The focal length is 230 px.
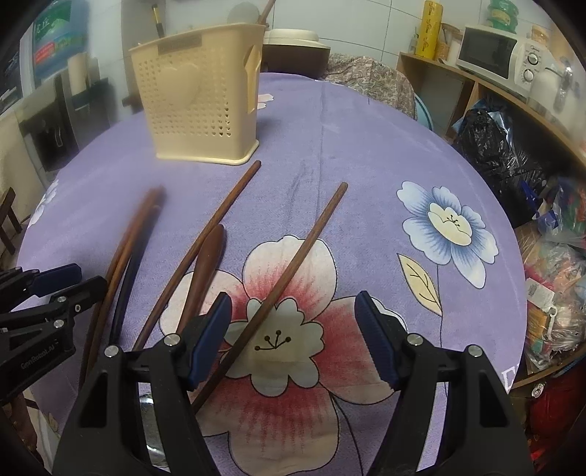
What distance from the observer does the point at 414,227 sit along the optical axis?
0.195 m

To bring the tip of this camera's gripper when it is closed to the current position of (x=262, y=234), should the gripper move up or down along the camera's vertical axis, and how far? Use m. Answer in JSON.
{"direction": "up", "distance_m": 0.038}

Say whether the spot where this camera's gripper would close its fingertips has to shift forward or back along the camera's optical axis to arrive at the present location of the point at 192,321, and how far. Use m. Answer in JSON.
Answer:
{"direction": "back", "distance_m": 0.042}

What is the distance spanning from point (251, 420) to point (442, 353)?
10.4 cm

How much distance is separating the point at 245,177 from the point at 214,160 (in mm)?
54

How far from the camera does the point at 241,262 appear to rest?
0.160 m

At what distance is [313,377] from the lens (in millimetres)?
113

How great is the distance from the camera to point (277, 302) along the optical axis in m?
0.143

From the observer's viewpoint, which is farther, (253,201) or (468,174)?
(468,174)

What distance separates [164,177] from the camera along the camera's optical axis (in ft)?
0.717

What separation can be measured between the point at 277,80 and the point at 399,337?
0.608 m

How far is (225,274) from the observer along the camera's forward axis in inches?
6.02

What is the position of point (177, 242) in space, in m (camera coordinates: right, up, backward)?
(-0.095, -0.004, -0.166)

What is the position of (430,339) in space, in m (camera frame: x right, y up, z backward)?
(0.098, -0.073, -0.126)

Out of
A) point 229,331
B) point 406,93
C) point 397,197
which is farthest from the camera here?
point 406,93

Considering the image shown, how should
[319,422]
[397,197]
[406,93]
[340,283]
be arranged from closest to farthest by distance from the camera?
[319,422] → [340,283] → [397,197] → [406,93]

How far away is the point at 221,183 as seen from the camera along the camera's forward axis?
0.215 meters

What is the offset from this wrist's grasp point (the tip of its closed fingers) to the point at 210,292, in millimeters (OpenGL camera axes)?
(-57, -2, -13)

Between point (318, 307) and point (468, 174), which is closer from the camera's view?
point (318, 307)

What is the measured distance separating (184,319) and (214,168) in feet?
0.554

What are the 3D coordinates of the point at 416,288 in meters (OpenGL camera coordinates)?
(0.096, -0.040, -0.153)

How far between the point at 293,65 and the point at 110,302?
780 mm

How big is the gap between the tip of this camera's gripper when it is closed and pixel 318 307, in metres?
0.022

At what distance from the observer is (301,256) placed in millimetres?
166

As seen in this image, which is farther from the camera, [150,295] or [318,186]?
[318,186]

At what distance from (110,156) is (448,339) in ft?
1.559

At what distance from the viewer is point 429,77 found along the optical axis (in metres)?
0.854
